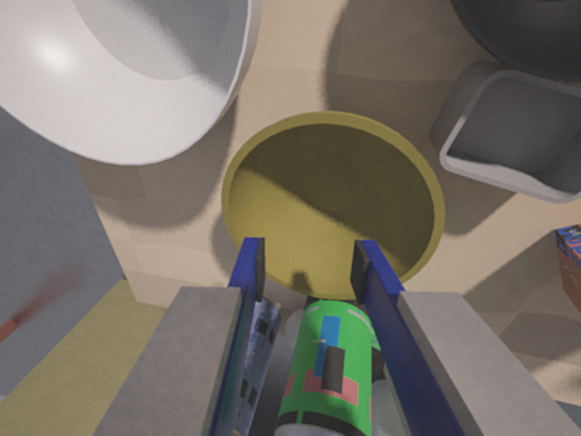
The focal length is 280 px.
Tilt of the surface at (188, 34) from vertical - 90 degrees
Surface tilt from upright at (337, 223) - 52 degrees
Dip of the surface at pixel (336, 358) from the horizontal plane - 90 degrees
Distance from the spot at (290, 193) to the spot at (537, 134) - 15.0 cm
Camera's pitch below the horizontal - 53 degrees
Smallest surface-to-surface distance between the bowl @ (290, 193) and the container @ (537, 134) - 0.9 cm
